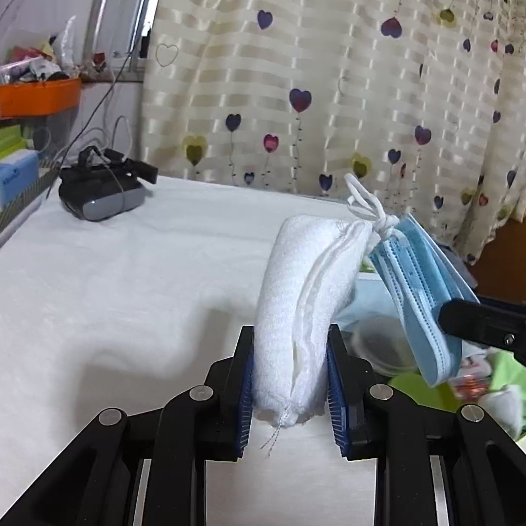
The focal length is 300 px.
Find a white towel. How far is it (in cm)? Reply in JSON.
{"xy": [317, 255], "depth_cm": 13.0}
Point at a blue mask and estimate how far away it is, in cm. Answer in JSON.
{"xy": [421, 279], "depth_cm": 14.5}
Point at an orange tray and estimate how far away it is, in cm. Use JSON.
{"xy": [51, 96], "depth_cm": 45.3}
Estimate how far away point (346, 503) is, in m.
0.170
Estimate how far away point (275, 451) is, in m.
0.201
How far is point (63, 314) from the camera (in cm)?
24.6
